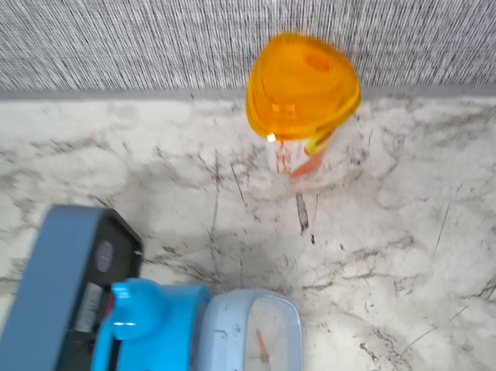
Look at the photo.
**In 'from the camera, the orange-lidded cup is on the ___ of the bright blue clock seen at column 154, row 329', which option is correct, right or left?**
Right

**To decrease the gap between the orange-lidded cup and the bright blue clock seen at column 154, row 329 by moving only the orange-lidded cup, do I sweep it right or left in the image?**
Left

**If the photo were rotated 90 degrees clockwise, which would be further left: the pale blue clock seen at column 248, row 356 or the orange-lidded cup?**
The pale blue clock

